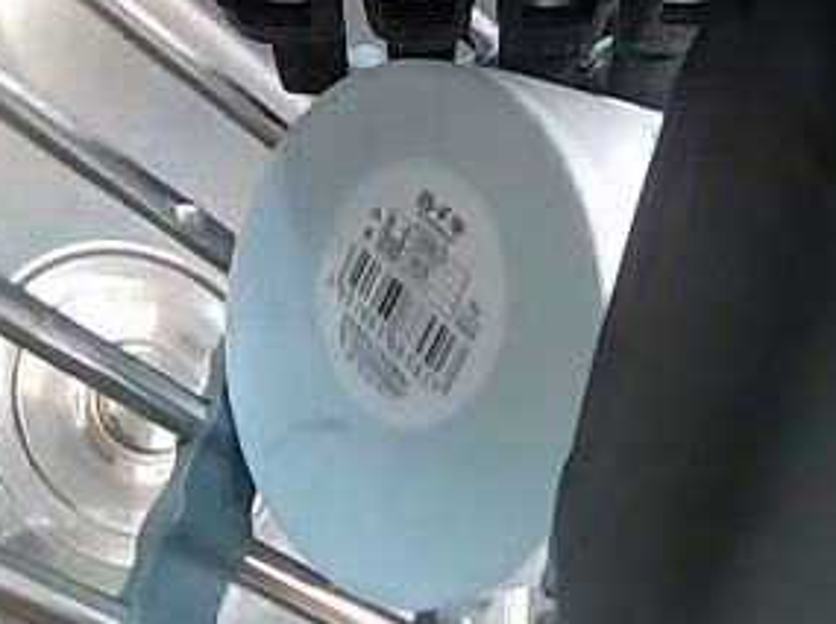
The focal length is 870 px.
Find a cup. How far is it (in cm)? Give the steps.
Position in the image: (435, 235)
Edge pixels: (341, 583), (479, 71)
Apparent span = sqrt((479 - 341)^2 + (583 - 71)^2) = 530 px
Physical span ≈ 5.9 cm
Distance from the camera = focal length * physical span / apparent span = 870 * 5.9 / 530 = 9.7 cm
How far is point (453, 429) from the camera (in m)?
0.089
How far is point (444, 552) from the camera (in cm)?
9.0
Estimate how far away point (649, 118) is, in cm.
9.2
